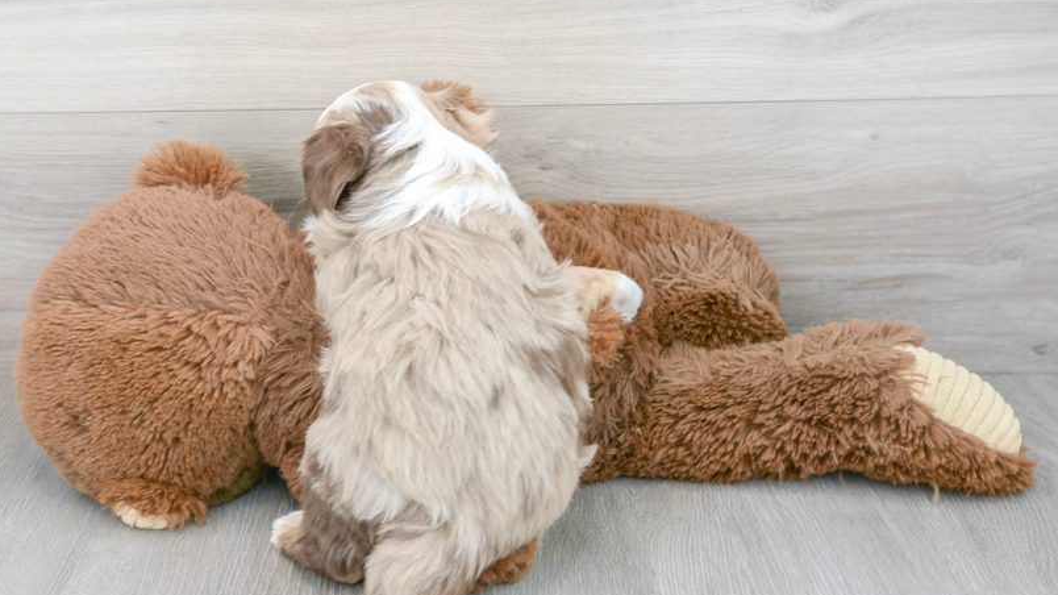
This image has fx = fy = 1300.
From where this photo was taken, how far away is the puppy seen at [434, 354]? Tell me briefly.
Somewhere near 22.1 inches.

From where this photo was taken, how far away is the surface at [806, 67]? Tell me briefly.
Somewhere near 27.9 inches.

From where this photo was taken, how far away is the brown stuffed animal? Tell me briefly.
Somewhere near 26.6 inches.

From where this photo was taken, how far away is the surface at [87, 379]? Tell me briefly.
Somewhere near 25.3 inches.

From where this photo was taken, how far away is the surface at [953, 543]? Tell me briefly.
Somewhere near 24.7 inches.

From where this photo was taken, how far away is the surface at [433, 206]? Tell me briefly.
Somewhere near 23.2 inches.

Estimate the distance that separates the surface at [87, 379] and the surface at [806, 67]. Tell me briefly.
I get 16.3 inches.

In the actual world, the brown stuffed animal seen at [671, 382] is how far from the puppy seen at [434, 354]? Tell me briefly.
Best guess: 6.7 inches.

